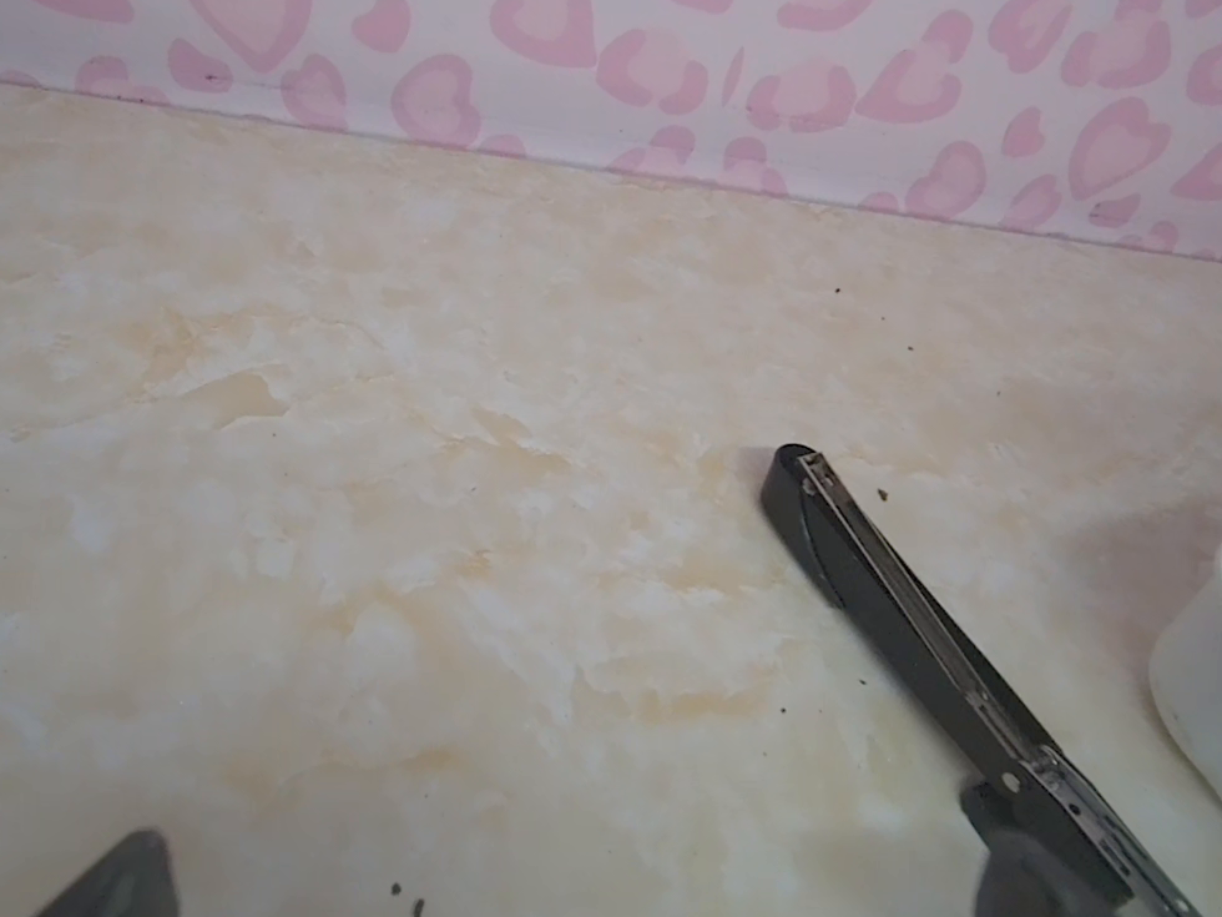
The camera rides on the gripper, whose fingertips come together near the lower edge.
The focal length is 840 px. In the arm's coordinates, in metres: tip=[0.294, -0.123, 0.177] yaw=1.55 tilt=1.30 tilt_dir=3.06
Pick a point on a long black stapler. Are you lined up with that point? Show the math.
Long black stapler: pixel (892, 575)
Spot straight below the gripper: below the picture
Offset right in the picture ≈ 0.164 m
Offset up in the picture ≈ 0.164 m
Picture right, in the arm's axes = (cos(yaw), sin(yaw)) = (cos(1.55), sin(1.55)) = (0.021, 1.000)
Picture up, in the arm's axes = (-sin(yaw), cos(yaw)) = (-1.000, 0.021)
Move = offset right * picture right + offset up * picture up = 0.164 * (0.021, 1.000) + 0.164 * (-1.000, 0.021) = (-0.161, 0.167) m
Goal = tip + move = (0.294, -0.123) + (-0.161, 0.167) = (0.133, 0.044) m
Length of the move = sqrt((-0.161)^2 + 0.167^2) = 0.232 m
Lined up (within 0.02 m)? 0.232 >= 0.02, so no
